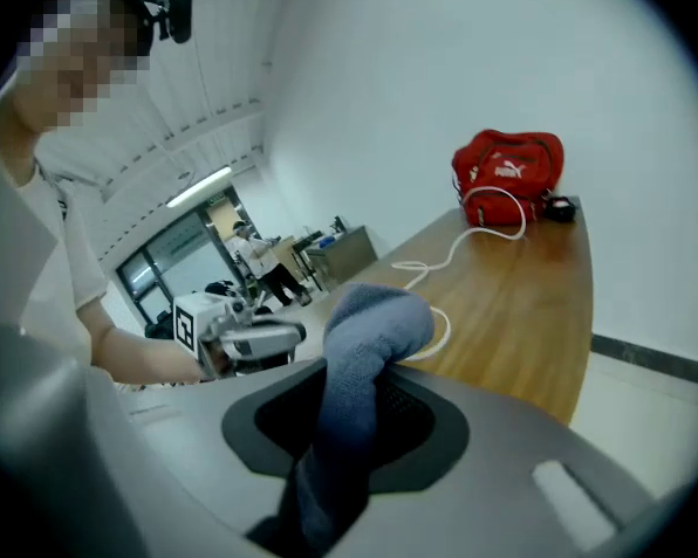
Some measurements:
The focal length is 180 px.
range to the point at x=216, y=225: 314.7 cm.
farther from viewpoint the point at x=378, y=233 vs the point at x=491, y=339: The point at x=378, y=233.
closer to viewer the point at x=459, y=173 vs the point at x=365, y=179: The point at x=459, y=173.
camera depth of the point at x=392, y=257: 61.3 cm.
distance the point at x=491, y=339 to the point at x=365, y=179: 135.3 cm.
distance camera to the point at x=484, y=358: 18.3 cm.
